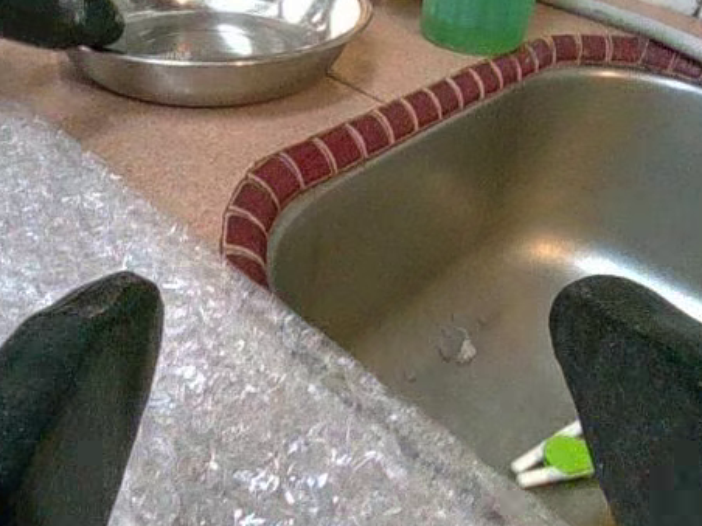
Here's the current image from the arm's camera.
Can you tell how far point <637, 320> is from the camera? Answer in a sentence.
The depth of point <637, 320> is 8.6 centimetres.
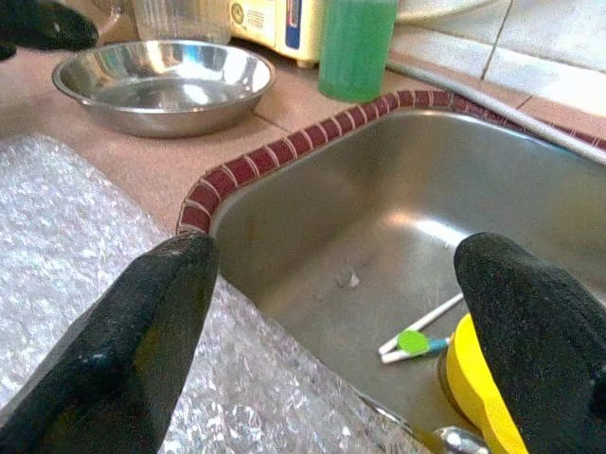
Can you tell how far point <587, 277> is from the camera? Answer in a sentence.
The depth of point <587, 277> is 35.6 centimetres.
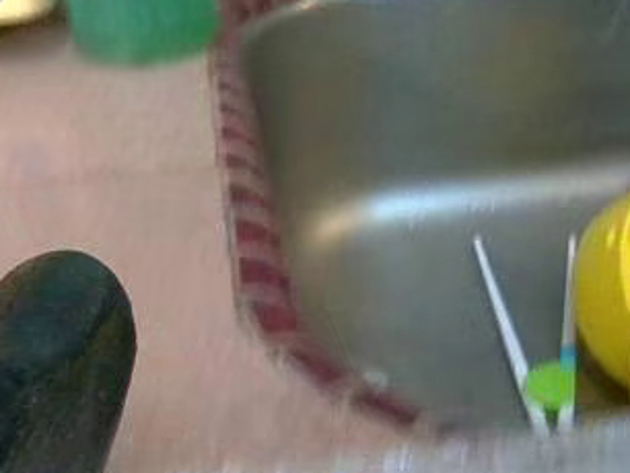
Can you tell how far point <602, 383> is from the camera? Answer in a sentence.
The depth of point <602, 383> is 37.7 centimetres.
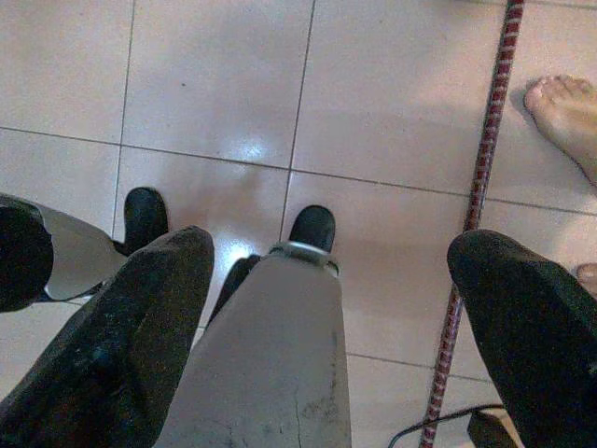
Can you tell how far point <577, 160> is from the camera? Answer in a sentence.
The depth of point <577, 160> is 56.4 centimetres.
